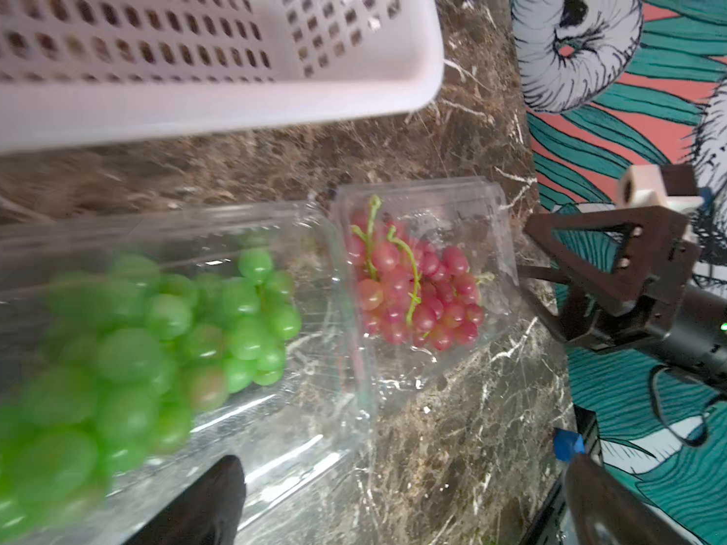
I can touch the white basket at (58,72) with my fingertips by moving 15.9 cm to the left, 10.2 cm up and 11.5 cm forward.
